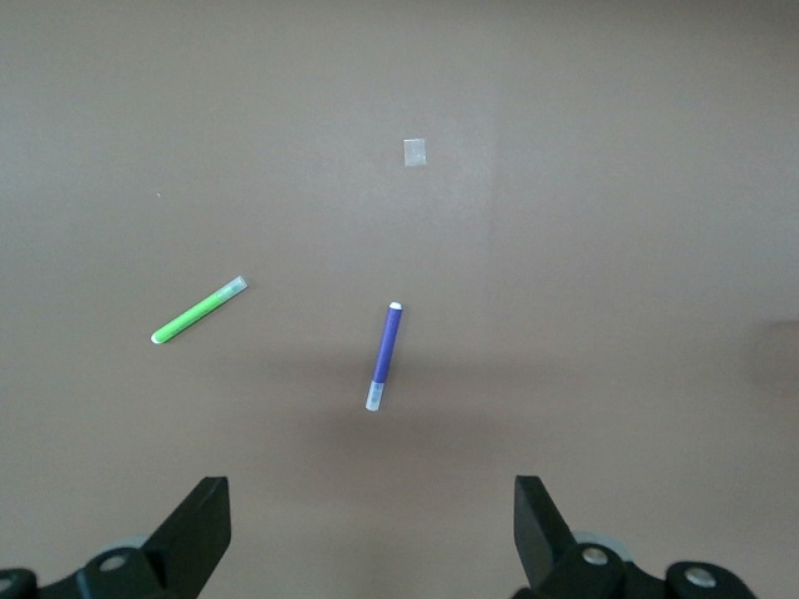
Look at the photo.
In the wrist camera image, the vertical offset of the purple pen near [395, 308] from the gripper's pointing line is 2.2 centimetres up.
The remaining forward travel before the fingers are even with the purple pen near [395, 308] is 40.6 centimetres.
